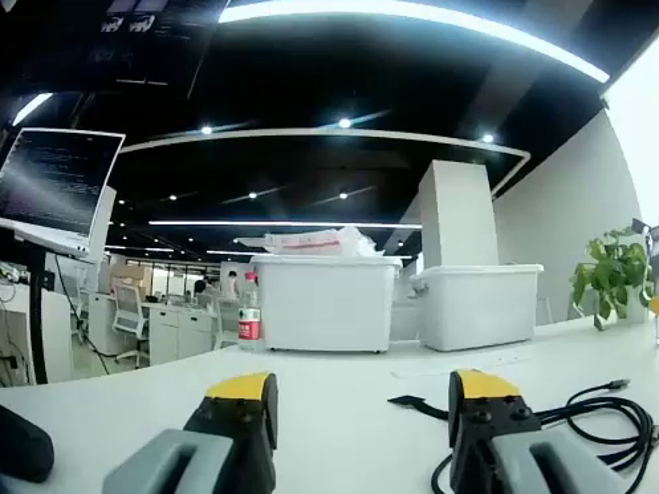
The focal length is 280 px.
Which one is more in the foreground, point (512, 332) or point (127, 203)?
point (512, 332)
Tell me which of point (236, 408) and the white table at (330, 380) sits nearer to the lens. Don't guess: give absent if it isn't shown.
point (236, 408)
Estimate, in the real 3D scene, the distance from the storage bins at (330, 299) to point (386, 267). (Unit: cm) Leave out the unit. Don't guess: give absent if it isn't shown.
17.2
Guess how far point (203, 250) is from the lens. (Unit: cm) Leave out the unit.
558.2
